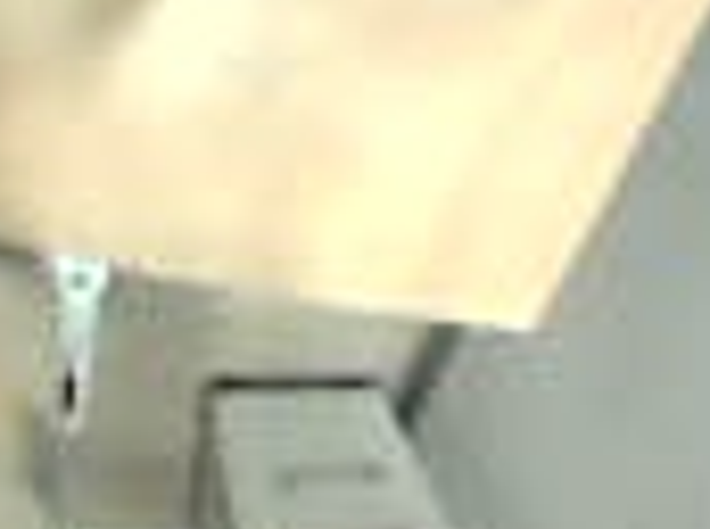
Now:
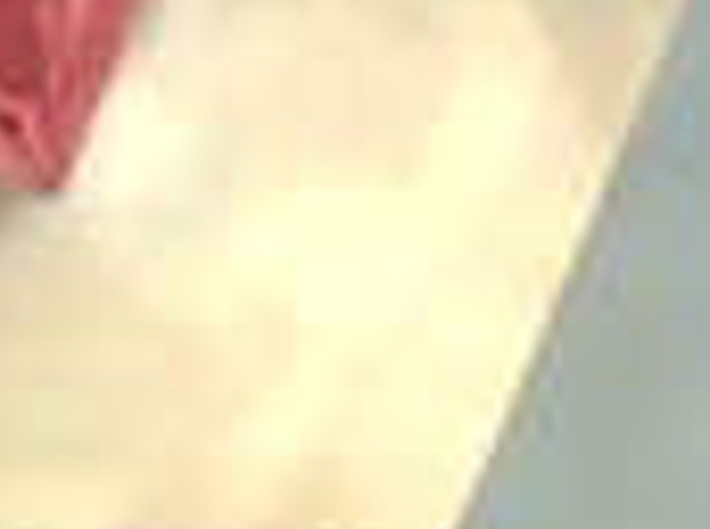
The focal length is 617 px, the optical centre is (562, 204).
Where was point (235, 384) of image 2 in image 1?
[387, 78]
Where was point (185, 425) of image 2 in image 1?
[334, 113]
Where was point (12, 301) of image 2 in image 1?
out of view
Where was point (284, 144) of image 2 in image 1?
out of view
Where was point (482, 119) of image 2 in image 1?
out of view
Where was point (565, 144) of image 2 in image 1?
out of view
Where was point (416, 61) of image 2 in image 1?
out of view
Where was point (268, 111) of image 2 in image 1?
out of view
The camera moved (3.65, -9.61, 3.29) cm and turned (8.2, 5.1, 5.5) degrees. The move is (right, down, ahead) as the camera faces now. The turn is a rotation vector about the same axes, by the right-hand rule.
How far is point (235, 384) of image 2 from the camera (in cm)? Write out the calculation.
Same point in image 1: (387, 78)
Lens distortion: too large to triangulate
Depth by eye ≈ 26.6 cm
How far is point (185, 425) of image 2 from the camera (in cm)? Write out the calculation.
Same point in image 1: (334, 113)
Lens distortion: too large to triangulate
Depth by eye ≈ 25.5 cm
